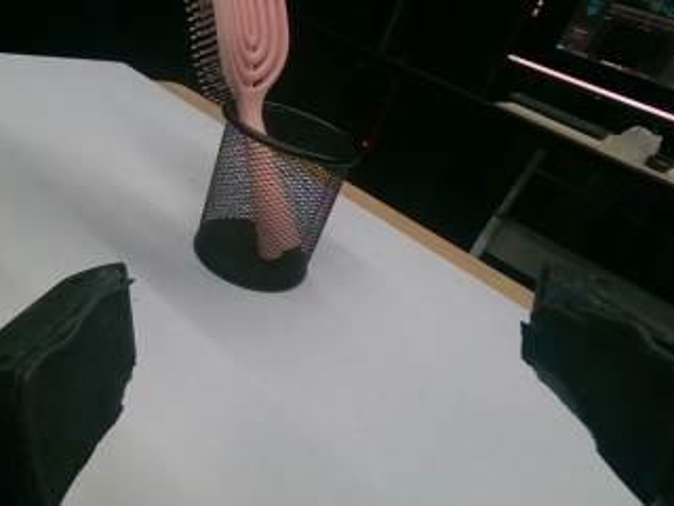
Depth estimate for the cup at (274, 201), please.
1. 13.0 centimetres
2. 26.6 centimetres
2
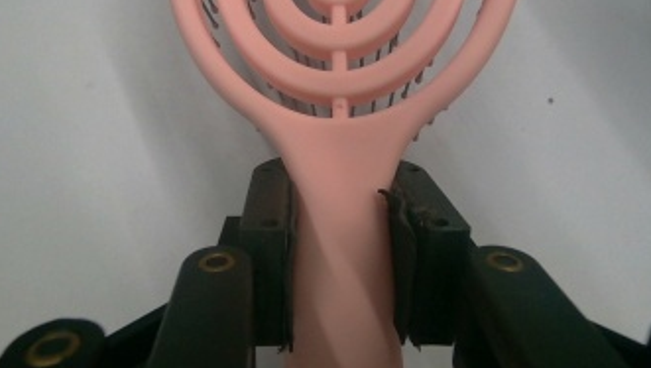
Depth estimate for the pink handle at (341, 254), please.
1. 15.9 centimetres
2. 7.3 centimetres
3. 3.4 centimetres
2
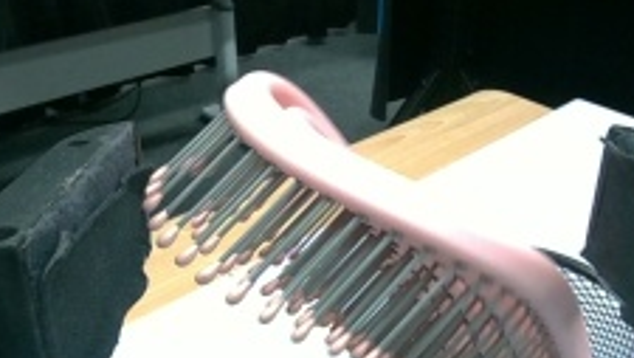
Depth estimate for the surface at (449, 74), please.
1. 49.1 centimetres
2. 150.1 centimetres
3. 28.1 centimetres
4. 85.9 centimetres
2
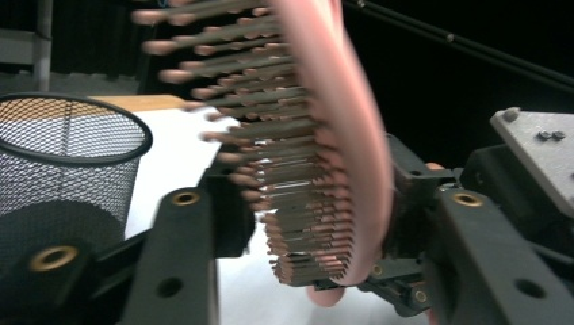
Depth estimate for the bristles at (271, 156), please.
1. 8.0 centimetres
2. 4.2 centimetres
1
